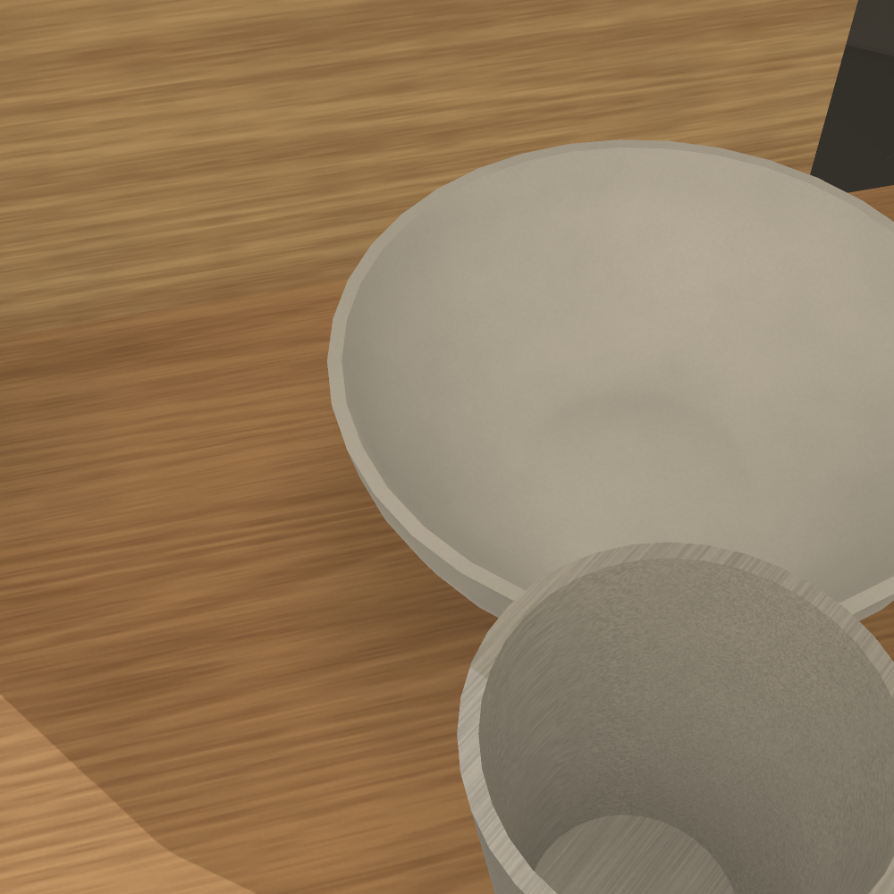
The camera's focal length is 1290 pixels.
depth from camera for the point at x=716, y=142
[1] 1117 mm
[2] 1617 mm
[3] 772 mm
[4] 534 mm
3
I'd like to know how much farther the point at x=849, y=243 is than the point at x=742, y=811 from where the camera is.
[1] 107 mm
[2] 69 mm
2
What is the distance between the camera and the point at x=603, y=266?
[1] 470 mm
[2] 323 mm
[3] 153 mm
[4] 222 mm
2
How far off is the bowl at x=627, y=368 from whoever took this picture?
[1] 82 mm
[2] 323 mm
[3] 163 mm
2
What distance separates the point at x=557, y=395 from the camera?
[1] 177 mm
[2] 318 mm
2
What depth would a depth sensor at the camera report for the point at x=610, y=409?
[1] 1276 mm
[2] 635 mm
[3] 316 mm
3
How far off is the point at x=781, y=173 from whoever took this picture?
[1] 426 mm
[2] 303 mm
2
